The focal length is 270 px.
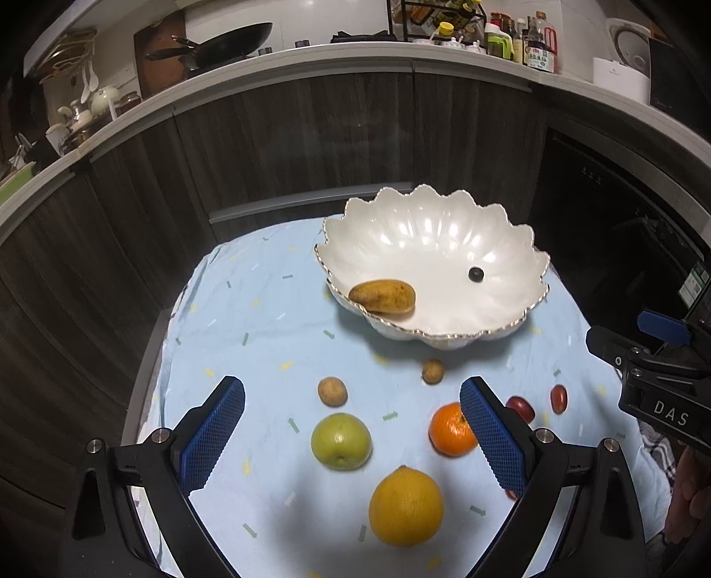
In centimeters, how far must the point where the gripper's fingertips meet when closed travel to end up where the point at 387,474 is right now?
13.1

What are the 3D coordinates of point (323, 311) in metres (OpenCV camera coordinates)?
(-0.035, 0.010, 0.328)

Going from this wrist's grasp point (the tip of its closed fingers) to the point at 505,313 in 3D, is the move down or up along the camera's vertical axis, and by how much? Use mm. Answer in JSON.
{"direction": "up", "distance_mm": 22}

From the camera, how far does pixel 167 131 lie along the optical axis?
471 mm

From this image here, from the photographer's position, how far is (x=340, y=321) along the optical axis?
31.6cm

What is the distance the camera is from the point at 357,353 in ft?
0.933

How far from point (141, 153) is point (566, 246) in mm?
1197

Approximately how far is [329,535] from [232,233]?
0.770 meters

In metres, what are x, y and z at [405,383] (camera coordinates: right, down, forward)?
(0.053, 0.079, 0.257)

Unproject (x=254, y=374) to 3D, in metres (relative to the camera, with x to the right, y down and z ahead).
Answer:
(-0.104, 0.076, 0.271)

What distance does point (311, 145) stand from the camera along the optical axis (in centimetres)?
58.3

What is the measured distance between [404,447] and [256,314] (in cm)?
23.1

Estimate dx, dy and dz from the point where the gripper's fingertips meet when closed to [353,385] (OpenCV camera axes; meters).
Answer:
(0.002, 0.046, 0.130)

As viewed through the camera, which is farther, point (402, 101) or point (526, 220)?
point (526, 220)

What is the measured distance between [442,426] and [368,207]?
1.018 feet

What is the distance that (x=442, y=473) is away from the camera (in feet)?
0.625

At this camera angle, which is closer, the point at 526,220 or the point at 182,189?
the point at 182,189

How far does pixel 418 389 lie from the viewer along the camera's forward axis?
25.1 centimetres

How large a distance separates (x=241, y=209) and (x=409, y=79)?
0.558 metres

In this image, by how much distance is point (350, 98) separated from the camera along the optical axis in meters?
0.502

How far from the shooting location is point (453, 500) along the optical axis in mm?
171

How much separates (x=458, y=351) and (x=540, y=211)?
0.690m

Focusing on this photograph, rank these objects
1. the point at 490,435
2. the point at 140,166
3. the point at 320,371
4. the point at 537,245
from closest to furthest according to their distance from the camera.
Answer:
1. the point at 490,435
2. the point at 320,371
3. the point at 140,166
4. the point at 537,245

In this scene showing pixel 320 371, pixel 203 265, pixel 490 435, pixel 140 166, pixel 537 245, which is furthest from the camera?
pixel 537 245

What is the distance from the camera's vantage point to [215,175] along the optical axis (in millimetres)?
597

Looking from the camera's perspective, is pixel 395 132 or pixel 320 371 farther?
pixel 395 132

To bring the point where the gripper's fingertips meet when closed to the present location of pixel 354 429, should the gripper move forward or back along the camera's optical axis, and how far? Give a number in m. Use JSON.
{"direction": "forward", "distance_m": 0.060}
